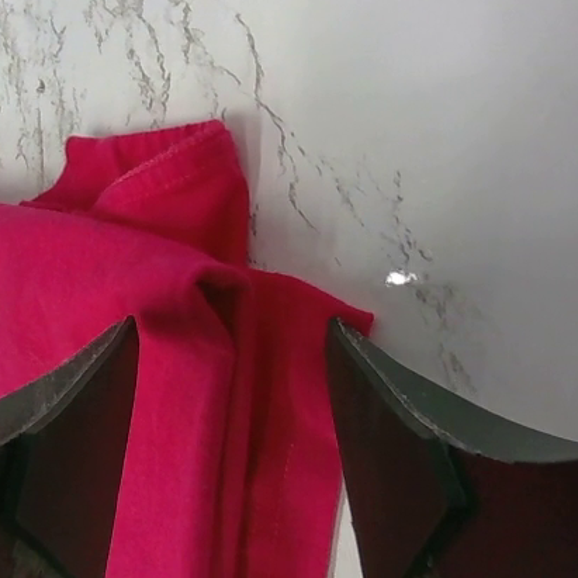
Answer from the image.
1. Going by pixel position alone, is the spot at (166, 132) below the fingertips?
no
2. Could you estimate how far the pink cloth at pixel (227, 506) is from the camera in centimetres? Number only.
16.0
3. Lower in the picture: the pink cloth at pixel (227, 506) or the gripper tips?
the pink cloth at pixel (227, 506)
